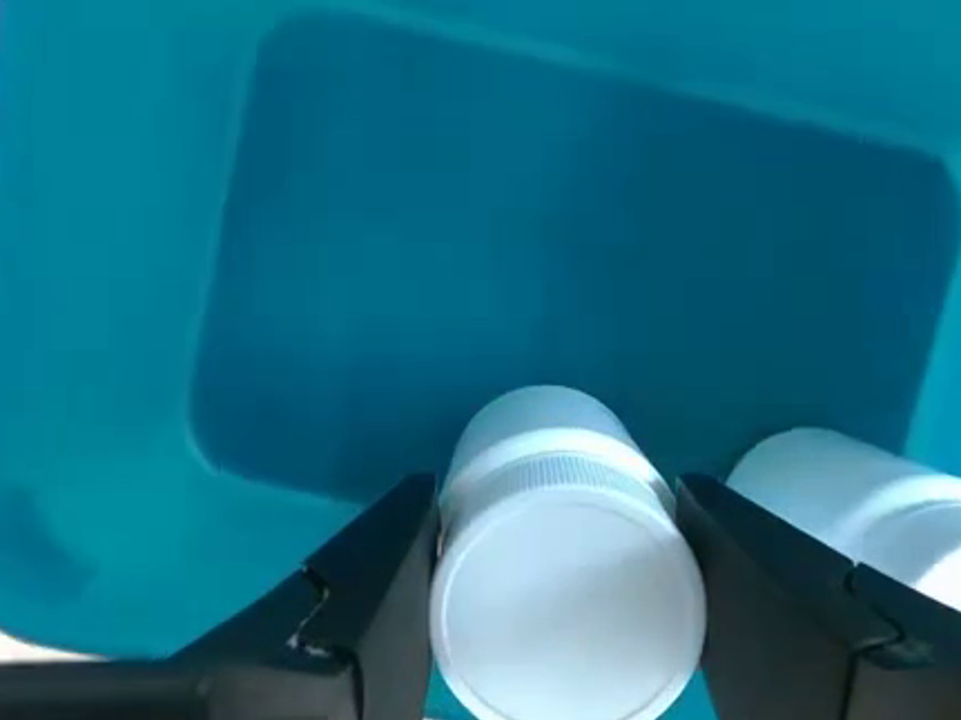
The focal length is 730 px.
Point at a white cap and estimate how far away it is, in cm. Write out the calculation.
Position in the image: (567, 587)
Edges: (437, 575), (702, 622)
Size in pixels = √((702 − 437)² + (622 − 575)²) = 269 px
True size ≈ 3.3 cm
Depth = focal length × true size / size in pixels = 730 × 3.3 / 269 = 9.0 cm
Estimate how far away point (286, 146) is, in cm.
15.5
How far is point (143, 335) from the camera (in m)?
0.14
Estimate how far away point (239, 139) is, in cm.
15.4
